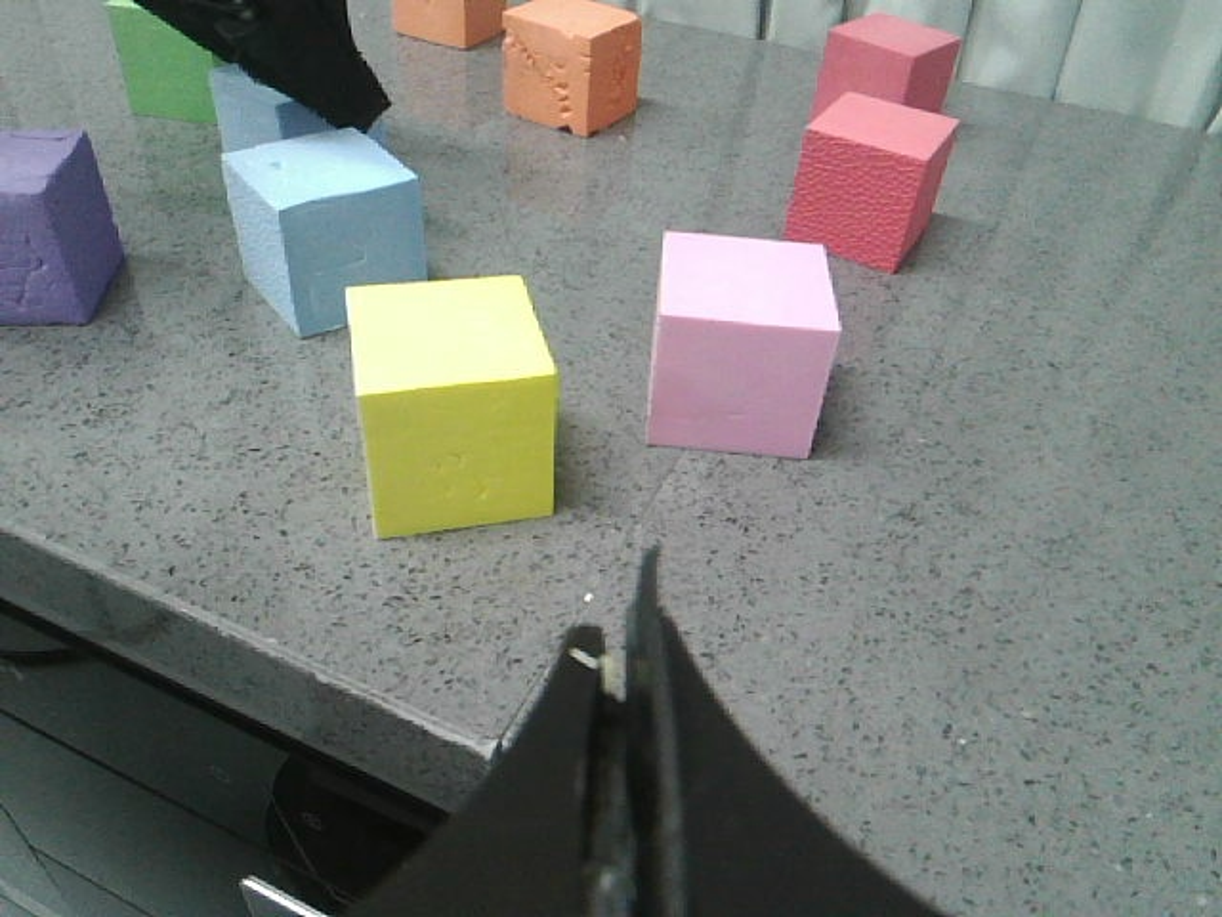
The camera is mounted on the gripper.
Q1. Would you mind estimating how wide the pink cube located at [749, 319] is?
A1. 61 mm

